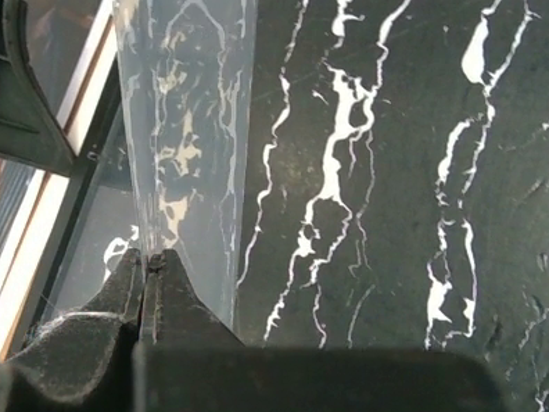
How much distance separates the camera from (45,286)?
390mm

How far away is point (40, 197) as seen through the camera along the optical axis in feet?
1.359

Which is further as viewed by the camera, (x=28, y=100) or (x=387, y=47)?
(x=28, y=100)

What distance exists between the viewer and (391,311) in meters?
0.259

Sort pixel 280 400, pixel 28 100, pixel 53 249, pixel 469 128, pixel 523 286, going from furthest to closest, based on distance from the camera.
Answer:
pixel 53 249 → pixel 28 100 → pixel 469 128 → pixel 523 286 → pixel 280 400

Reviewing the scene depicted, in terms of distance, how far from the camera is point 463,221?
0.816ft

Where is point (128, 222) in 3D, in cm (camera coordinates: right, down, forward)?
(-9.0, 1.0, 36.1)

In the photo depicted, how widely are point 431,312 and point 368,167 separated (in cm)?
6.8

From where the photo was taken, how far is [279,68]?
1.034 feet

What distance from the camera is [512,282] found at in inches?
9.26

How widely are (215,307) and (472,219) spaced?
0.424 feet

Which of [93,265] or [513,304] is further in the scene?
[93,265]

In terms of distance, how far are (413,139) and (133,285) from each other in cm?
17.9

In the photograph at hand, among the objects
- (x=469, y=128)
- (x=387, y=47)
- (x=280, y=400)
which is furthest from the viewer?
(x=387, y=47)

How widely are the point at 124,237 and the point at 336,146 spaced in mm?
149

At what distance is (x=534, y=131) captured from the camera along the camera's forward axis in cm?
24.0

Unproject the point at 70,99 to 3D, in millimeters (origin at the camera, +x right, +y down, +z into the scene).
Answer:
(-147, -77, 414)

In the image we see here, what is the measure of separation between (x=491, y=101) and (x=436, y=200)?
0.144 ft

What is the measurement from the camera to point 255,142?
31.5cm

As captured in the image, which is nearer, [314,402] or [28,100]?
[314,402]

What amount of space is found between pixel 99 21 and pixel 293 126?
0.194 meters

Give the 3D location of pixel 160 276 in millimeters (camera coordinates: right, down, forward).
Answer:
(-23, 14, 120)

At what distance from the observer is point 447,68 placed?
0.865 feet
